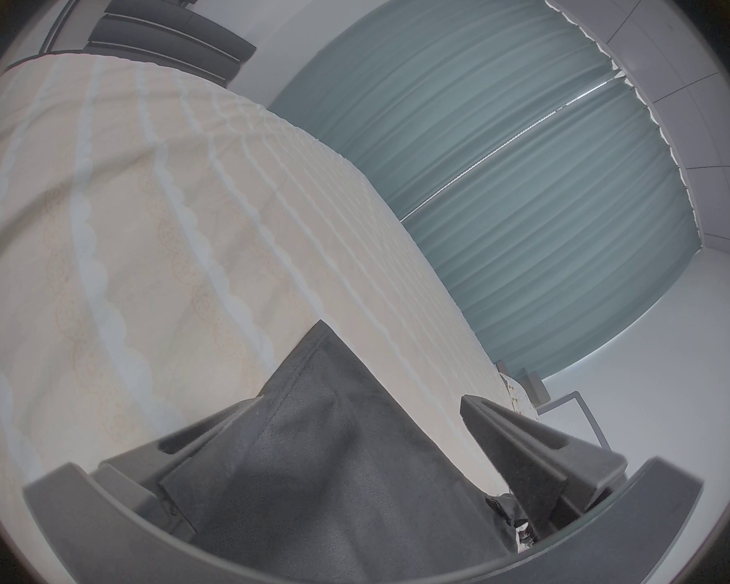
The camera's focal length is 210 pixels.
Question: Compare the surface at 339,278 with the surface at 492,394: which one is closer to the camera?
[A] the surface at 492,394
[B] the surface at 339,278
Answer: [B]

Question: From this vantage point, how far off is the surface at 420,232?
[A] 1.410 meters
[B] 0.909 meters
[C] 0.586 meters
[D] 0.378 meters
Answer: [A]

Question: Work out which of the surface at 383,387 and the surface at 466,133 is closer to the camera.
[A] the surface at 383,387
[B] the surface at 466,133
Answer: [A]

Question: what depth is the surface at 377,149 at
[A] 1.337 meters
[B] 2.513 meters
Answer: [A]

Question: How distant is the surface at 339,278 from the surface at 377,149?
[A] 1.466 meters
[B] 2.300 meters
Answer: [A]

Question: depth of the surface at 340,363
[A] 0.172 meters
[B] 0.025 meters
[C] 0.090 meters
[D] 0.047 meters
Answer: [A]

